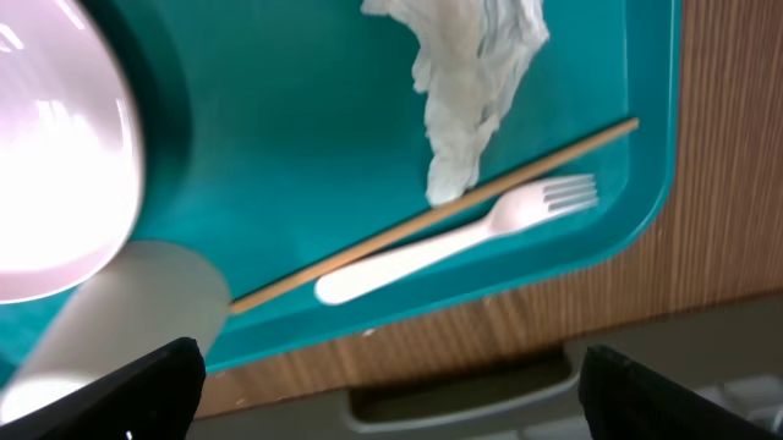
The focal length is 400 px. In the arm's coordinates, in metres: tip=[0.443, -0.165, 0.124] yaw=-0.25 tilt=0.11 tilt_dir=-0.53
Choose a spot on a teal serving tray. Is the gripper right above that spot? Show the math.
Teal serving tray: at (282, 105)
Spot straight below the gripper: (366, 174)
Offset right in the image ~ -0.039 m
Offset up in the image ~ 0.034 m
Image right, in the arm's axes = (cos(yaw), sin(yaw)) = (cos(-0.25), sin(-0.25)) = (0.969, -0.247)
Image up, in the arm's axes = (-sin(yaw), cos(yaw)) = (0.247, 0.969)
Move = offset right * image right + offset up * image up = -0.039 * (0.969, -0.247) + 0.034 * (0.247, 0.969) = (-0.029, 0.043) m
Target = tip + move = (0.443, -0.165) + (-0.029, 0.043) = (0.414, -0.122) m
Length of the move = sqrt((-0.029)**2 + 0.043**2) = 0.052 m
Lined up (within 0.02 m)? 0.052 >= 0.02, so no
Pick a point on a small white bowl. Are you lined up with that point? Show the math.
Small white bowl: at (71, 177)
Spot straight below the gripper: (366, 174)
Offset right in the image ~ -0.142 m
Offset up in the image ~ 0.002 m
Image right, in the arm's axes = (cos(yaw), sin(yaw)) = (cos(-0.25), sin(-0.25)) = (0.969, -0.247)
Image up, in the arm's axes = (-sin(yaw), cos(yaw)) = (0.247, 0.969)
Move = offset right * image right + offset up * image up = -0.142 * (0.969, -0.247) + 0.002 * (0.247, 0.969) = (-0.137, 0.037) m
Target = tip + move = (0.443, -0.165) + (-0.137, 0.037) = (0.306, -0.128) m
Length of the move = sqrt((-0.137)**2 + 0.037**2) = 0.142 m
Lined up (within 0.02 m)? 0.142 >= 0.02, so no
